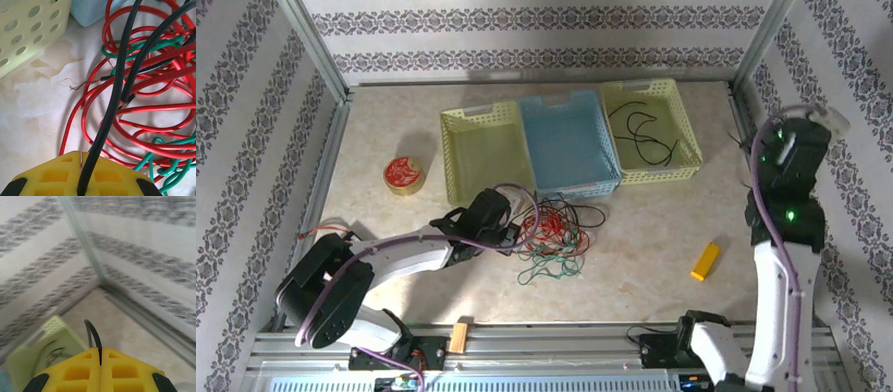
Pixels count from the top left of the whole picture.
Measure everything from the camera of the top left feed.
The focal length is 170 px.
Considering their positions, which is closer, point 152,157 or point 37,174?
point 37,174

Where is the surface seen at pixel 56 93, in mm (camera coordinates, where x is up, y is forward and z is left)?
(4, 136, 34)

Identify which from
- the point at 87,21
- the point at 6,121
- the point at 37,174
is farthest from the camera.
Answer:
the point at 87,21

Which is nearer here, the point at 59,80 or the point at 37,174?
the point at 37,174

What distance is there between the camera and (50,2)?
9.1cm

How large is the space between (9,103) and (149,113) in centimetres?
11.7

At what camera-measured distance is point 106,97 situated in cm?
14.6

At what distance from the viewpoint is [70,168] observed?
0.233 feet

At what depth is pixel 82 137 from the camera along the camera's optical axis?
13.5 centimetres

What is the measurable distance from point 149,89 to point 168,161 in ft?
0.198

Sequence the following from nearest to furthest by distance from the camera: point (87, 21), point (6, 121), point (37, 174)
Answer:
point (37, 174), point (6, 121), point (87, 21)

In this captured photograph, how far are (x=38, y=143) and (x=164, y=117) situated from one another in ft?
0.355

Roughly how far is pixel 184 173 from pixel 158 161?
0.061ft

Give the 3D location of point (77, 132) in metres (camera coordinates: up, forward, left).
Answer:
(-0.027, 0.135, 0.016)

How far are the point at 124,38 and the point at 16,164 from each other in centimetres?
11.3

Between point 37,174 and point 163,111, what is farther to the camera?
point 163,111

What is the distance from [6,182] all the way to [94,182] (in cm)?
8.9

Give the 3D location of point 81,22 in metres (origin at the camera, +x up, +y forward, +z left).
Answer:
(0.066, 0.147, 0.015)

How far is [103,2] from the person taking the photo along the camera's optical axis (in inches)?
5.15

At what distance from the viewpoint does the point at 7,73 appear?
13.0 centimetres

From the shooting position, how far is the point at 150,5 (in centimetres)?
17.6

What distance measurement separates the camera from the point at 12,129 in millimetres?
123

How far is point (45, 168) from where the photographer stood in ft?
0.229
